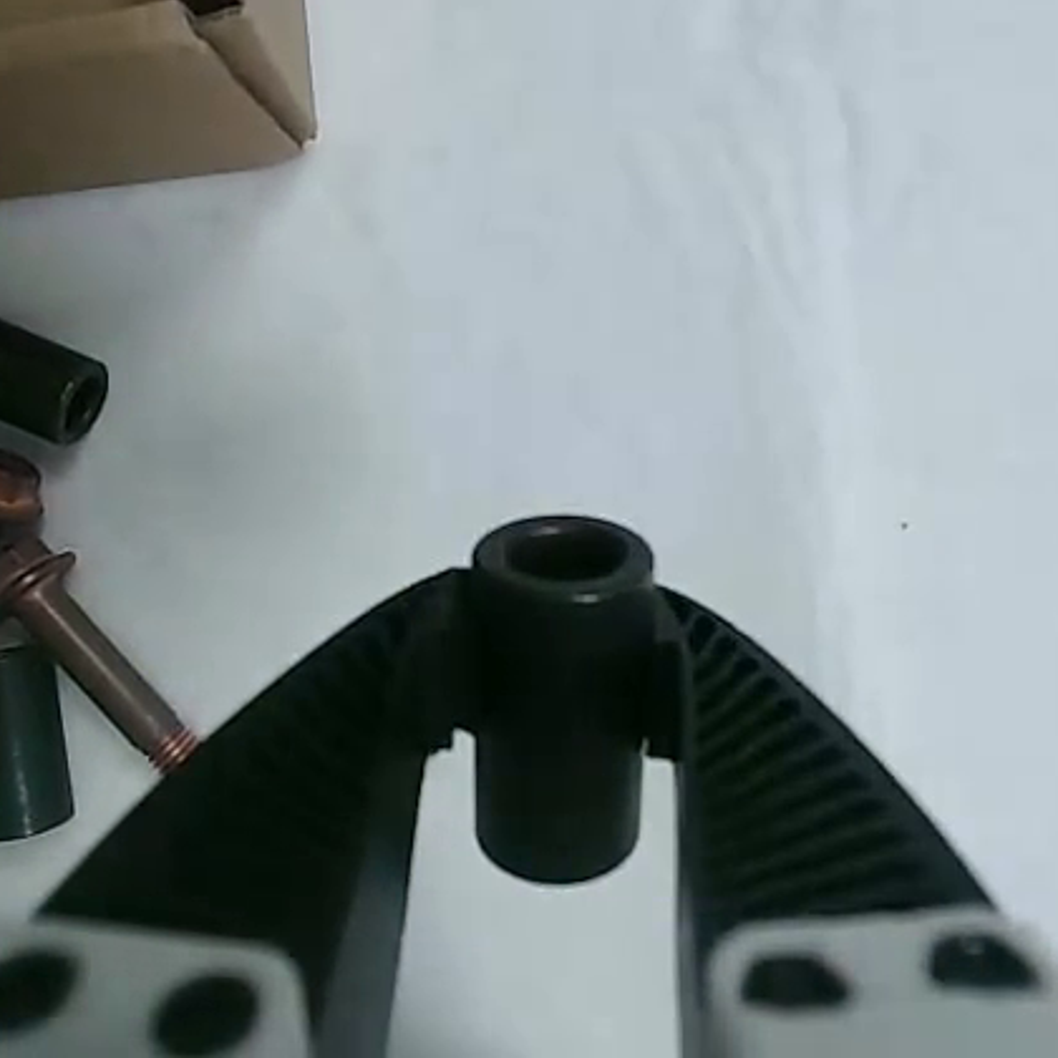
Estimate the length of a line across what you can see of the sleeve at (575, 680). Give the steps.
Actual size ≈ 4.4 cm
Edge pixels: (569, 883), (580, 518)
Apparent size = √((580 - 569)² + (883 - 518)²) = 365 px
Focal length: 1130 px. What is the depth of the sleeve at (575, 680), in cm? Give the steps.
Distance from the camera = focal length × actual size / apparent size = 1130 × 4.4 / 365 = 13.6 cm
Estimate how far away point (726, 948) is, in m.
0.079
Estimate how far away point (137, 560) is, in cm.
22.2
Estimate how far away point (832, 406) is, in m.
0.219
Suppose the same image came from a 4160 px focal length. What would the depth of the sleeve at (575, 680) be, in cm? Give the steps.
Distance from the camera = focal length × actual size / apparent size = 4160 × 4.4 / 365 = 50.1 cm
